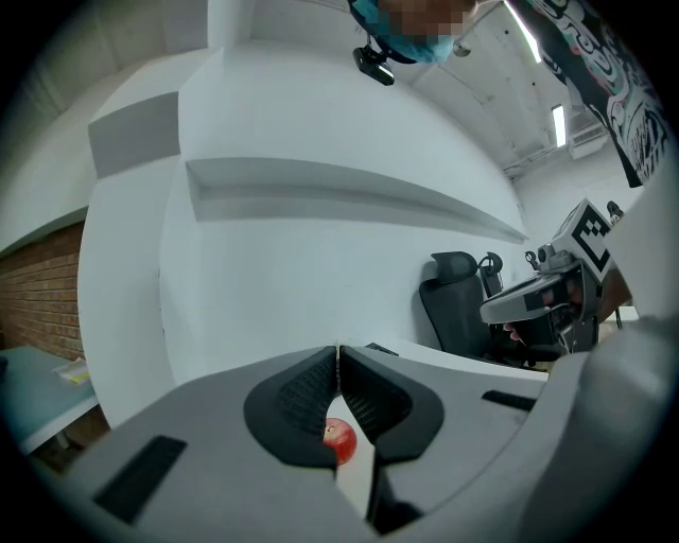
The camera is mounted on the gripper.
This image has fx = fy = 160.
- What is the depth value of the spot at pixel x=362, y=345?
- 650 millimeters
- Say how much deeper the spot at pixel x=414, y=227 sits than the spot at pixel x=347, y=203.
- 133 millimeters
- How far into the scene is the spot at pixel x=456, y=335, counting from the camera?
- 711 millimeters
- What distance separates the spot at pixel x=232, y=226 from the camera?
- 537 millimeters
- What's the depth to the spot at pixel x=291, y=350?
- 552 millimeters
